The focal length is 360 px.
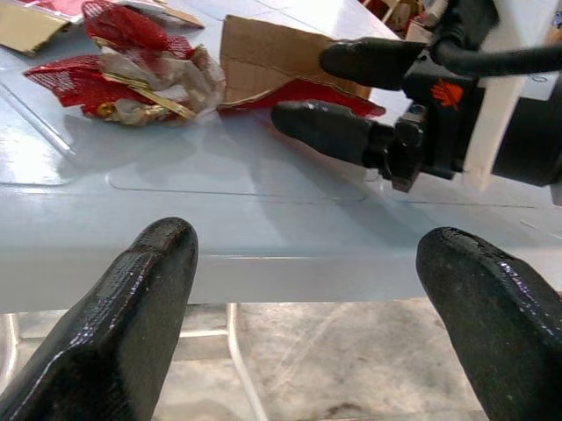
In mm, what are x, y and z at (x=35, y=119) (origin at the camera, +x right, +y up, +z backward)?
(-119, 43, -170)

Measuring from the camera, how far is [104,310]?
6.1cm

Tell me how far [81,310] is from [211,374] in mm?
843

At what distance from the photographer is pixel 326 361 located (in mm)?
874

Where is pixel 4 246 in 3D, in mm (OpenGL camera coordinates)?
(-95, -12, -120)

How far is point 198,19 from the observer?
0.34 meters

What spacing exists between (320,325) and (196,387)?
0.34 m

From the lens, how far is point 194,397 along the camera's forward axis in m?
0.78

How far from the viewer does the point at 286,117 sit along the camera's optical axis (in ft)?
0.61

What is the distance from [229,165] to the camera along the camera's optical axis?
181 mm

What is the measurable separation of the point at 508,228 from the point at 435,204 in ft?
0.13

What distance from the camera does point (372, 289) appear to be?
0.17 m

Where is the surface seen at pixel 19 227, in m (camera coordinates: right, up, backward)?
(-0.094, -0.007, -0.126)

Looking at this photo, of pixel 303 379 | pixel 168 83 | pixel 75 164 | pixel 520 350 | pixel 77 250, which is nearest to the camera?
pixel 520 350

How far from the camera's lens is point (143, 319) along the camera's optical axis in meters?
0.06

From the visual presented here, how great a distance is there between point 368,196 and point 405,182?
23 millimetres

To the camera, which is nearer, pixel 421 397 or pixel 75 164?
pixel 75 164

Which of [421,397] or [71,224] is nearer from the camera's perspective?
[71,224]

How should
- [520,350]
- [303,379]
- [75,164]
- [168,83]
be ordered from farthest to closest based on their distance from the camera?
[303,379] → [168,83] → [75,164] → [520,350]

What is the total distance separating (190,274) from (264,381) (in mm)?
825

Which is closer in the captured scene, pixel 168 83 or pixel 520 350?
pixel 520 350

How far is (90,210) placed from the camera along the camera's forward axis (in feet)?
0.45

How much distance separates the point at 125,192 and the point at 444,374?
987 mm
